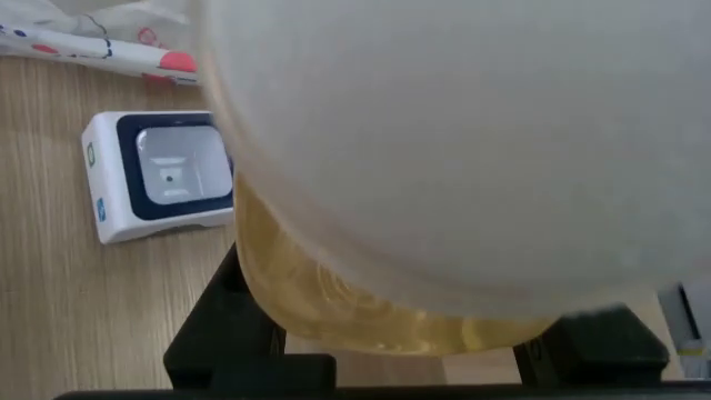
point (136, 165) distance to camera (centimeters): 27.5
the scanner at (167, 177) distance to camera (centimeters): 28.6
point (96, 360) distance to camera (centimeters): 27.5
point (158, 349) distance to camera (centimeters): 30.3
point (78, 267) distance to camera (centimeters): 28.2
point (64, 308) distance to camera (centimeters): 27.1
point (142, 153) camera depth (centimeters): 28.0
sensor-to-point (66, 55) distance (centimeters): 26.5
